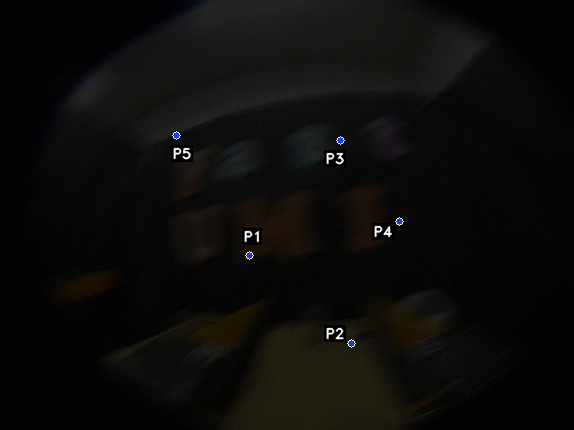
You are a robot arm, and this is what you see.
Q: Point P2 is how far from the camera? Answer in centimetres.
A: 46.8 cm
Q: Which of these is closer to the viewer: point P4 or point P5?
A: point P4
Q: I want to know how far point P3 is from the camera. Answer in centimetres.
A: 82.5 cm
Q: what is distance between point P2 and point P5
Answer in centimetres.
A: 155.5 cm
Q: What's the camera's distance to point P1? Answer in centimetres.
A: 84.8 cm
